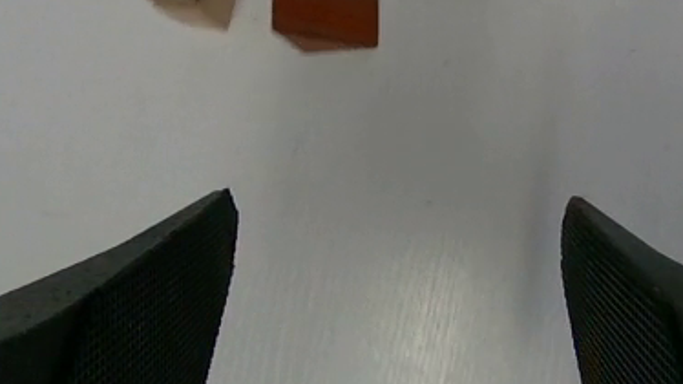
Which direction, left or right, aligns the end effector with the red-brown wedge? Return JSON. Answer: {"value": "left"}
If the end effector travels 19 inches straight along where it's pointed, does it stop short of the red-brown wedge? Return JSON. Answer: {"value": false}
